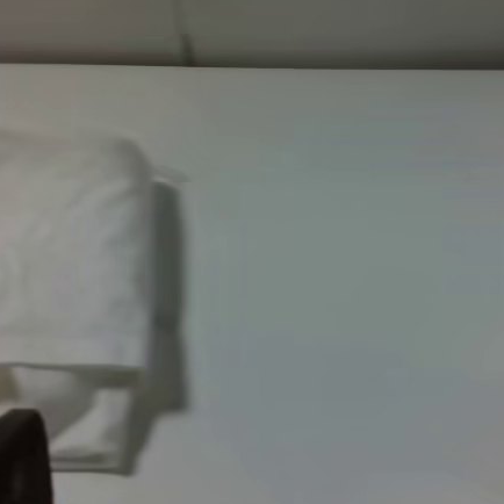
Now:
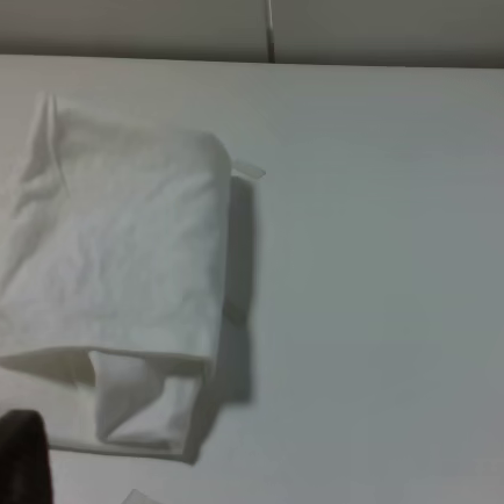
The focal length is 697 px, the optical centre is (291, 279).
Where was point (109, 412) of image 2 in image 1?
out of view
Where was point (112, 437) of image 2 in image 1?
out of view
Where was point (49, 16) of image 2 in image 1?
out of view
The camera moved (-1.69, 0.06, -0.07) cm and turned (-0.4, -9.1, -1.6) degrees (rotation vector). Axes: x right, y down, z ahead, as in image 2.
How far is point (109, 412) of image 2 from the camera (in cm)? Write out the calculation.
Same point in image 1: out of view, so can't triangulate
Depth by eye ~ 37.1 cm
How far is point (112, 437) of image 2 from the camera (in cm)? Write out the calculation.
Same point in image 1: out of view, so can't triangulate
Depth by eye ~ 37.3 cm
